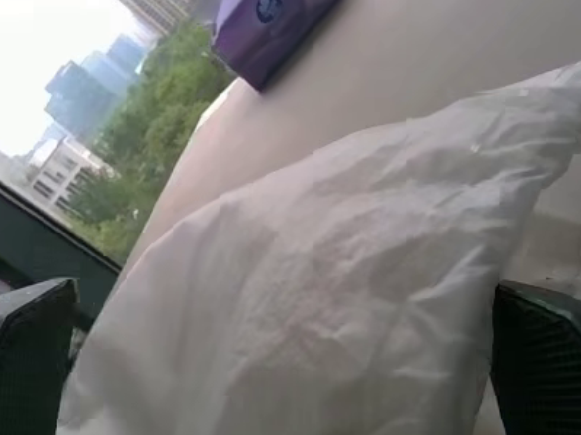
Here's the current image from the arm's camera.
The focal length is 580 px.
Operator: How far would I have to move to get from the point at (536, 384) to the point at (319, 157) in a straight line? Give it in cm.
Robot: 9.3 cm.
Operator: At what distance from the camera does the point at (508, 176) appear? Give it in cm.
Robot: 10.4 cm.
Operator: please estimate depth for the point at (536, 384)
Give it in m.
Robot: 0.081 m.
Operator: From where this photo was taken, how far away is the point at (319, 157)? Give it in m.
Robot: 0.162 m.
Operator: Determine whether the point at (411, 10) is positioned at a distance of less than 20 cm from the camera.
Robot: No.
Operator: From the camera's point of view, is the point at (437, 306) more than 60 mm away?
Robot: Yes.
